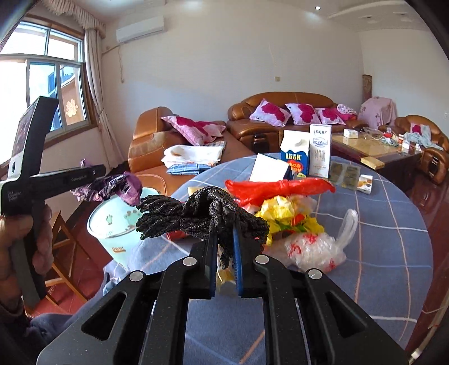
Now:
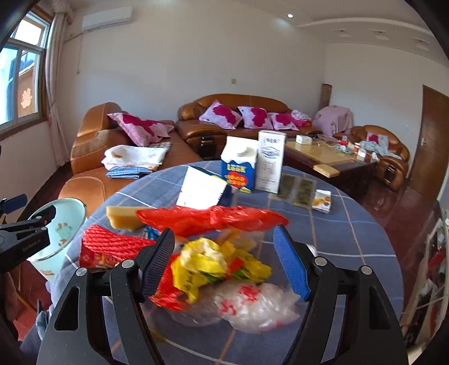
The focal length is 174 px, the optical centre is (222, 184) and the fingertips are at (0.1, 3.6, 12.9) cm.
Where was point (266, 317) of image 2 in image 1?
[323, 254]
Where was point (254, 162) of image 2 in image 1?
[307, 151]
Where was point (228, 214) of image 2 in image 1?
[292, 182]
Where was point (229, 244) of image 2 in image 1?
[294, 204]
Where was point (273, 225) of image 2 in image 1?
[325, 191]
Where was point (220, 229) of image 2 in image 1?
[287, 194]
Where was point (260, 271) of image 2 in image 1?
[317, 228]
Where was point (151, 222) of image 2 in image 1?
[237, 189]
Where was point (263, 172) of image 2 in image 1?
[316, 159]
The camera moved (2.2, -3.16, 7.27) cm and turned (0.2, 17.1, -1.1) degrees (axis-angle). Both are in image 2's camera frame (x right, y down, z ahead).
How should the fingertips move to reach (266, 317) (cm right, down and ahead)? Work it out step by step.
Same point in image 1: (323, 254)
Lens distortion: too large to triangulate
Depth by eye: about 11.3 cm
Right of the camera: about 3.8 cm
Down from the camera: about 11.4 cm
Offset = (right, down, depth) - fingertips = (3.8, 11.4, 11.3) - (0.1, 3.6, 12.9) = (3.7, 7.8, -1.6) cm
Between the fingers? no
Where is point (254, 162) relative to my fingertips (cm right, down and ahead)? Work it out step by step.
Same point in image 1: (307, 151)
Lens distortion: too large to triangulate
Depth by eye: about 34.3 cm
Right of the camera = (x - centre x) * depth / focal length = (254 - 222) * 34.3 / 174 = 6.3 cm
Down from the camera = (y - centre y) * depth / focal length = (162 - 184) * 34.3 / 174 = -4.3 cm
Offset = (right, down, depth) - fingertips = (6.3, -4.3, 34.3) - (0.1, 3.6, 12.9) = (6.2, -7.9, 21.4) cm
Between the fingers? no
